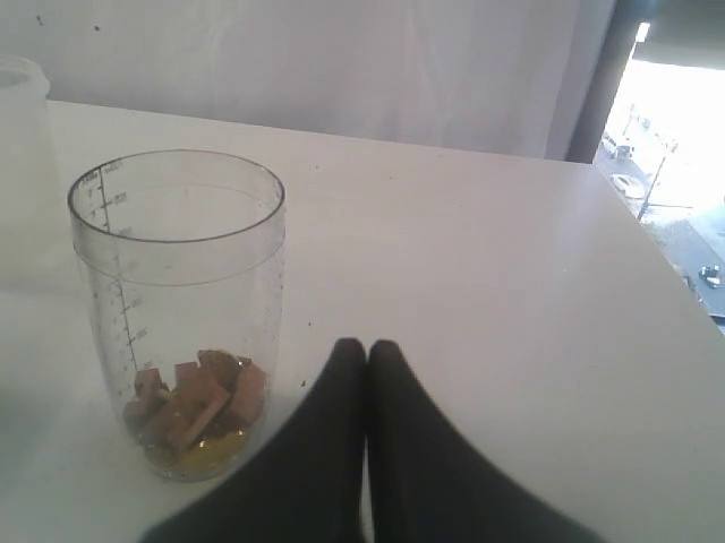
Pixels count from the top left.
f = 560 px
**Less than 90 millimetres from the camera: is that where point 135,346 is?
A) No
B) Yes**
A

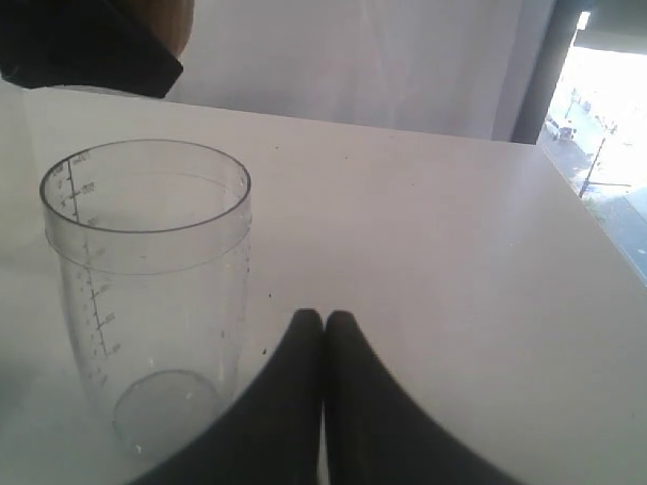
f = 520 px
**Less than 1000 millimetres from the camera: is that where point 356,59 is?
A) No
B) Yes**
B

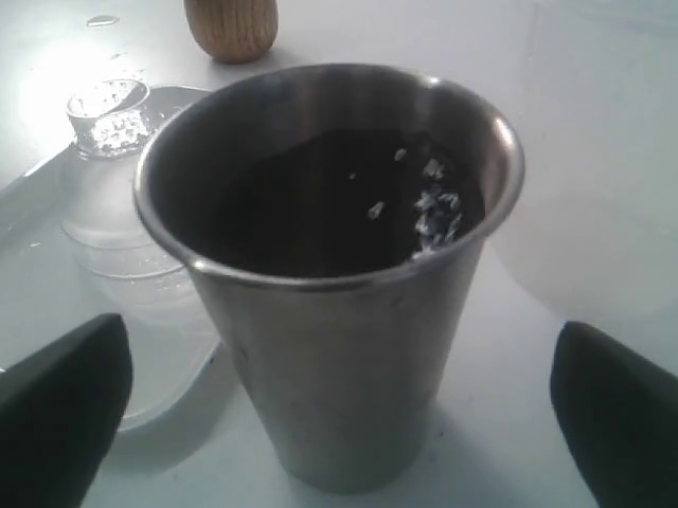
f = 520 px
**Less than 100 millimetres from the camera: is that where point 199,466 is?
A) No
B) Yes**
A

